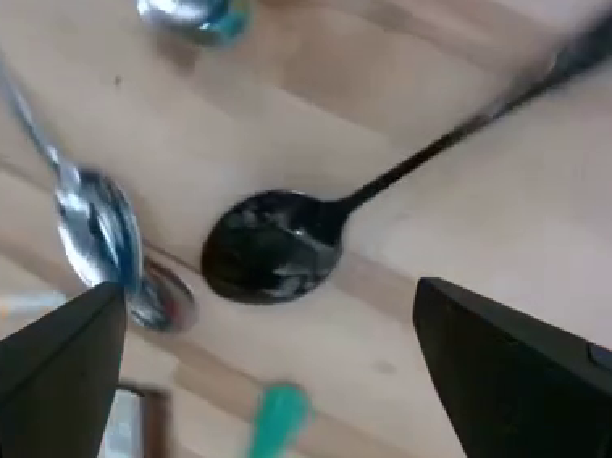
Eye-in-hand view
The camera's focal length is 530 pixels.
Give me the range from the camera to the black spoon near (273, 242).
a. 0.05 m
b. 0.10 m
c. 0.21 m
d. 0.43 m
c
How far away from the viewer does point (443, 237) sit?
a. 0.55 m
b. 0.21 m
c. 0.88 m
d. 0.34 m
b
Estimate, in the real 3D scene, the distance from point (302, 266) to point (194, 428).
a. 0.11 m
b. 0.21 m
a
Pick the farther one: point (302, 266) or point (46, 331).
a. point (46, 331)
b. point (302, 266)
b
